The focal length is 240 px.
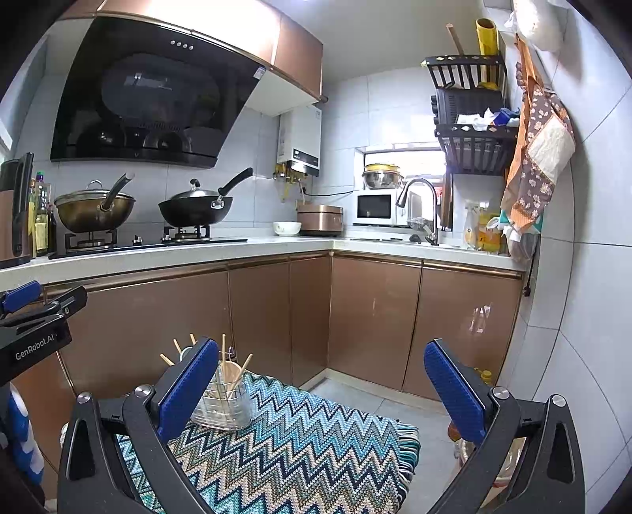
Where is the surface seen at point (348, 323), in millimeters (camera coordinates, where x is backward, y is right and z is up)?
(-1190, 134, -269)

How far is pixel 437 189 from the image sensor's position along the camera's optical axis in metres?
1.34

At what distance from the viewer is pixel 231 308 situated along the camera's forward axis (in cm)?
74.0

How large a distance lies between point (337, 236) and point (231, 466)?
5.122 feet

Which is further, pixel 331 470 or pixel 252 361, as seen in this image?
pixel 252 361

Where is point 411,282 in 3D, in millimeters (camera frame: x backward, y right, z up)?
(-985, 385, -58)

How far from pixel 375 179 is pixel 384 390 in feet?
4.29

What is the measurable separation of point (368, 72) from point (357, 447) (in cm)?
219.0

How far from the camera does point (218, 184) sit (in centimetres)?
121.1

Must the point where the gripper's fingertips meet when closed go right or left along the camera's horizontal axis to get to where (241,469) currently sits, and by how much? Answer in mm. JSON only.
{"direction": "left", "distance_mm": 137}

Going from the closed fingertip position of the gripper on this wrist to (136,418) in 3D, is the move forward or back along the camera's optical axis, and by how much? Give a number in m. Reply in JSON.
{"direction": "back", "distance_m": 0.079}

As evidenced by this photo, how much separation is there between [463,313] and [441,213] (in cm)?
70.4

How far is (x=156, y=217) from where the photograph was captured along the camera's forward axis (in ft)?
3.12

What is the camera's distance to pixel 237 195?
1.34 metres

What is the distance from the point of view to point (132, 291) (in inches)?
18.22

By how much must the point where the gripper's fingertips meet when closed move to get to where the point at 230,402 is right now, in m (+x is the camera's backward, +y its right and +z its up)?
(-0.245, -0.166, -0.206)

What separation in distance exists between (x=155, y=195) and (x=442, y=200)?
1.58 meters

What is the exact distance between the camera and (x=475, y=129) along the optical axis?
2.287 ft

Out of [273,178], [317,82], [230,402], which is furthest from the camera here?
[273,178]

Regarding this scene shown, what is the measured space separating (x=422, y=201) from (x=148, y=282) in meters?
1.46

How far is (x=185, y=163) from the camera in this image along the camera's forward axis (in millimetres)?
982

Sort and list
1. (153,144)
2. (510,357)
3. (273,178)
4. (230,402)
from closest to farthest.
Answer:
(230,402), (510,357), (153,144), (273,178)

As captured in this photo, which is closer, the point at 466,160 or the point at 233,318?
the point at 233,318

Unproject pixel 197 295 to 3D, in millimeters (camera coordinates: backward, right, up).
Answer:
(-631, -354, -76)

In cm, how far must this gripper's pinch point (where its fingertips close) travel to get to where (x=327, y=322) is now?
114.5

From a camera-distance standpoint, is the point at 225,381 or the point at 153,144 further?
the point at 153,144

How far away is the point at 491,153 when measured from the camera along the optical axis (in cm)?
83.7
